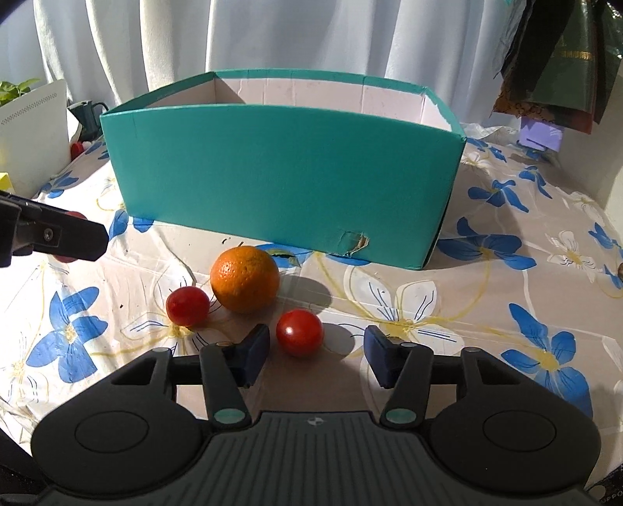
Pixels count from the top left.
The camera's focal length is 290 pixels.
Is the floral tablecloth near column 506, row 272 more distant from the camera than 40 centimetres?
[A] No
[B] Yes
[A]
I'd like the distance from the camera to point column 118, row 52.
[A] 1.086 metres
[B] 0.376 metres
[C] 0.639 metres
[B]
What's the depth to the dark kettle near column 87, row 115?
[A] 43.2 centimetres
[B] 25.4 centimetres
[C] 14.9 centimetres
[A]
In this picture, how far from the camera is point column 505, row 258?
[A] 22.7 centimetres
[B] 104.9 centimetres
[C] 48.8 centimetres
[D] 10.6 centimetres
[A]
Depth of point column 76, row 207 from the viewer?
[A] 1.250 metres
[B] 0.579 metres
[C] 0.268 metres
[C]
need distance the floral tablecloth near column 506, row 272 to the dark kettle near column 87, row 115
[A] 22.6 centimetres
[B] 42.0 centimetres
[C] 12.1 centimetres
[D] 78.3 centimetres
[D]
